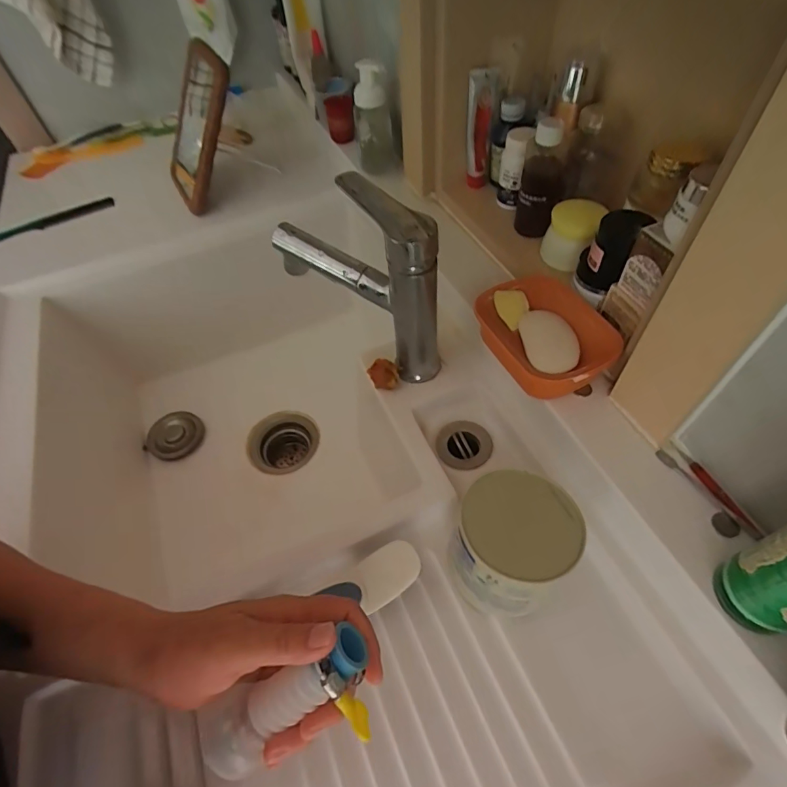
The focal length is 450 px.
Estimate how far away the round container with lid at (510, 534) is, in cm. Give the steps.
Opposite edges: (518, 470), (518, 616)
Actual size ≈ 11.7 cm
Size in pixels = 616 - 470 = 146 px
Distance = focal length · actual size / size in pixels = 450 · 11.7 / 146 = 36.1 cm
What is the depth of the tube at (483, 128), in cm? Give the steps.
Opposite edges: (483, 67), (479, 188)
Actual size ≈ 15.0 cm
Size in pixels = √((483 - 479)² + (188 - 67)²) = 121 px
Distance = focal length · actual size / size in pixels = 450 · 15.0 / 121 = 55.8 cm
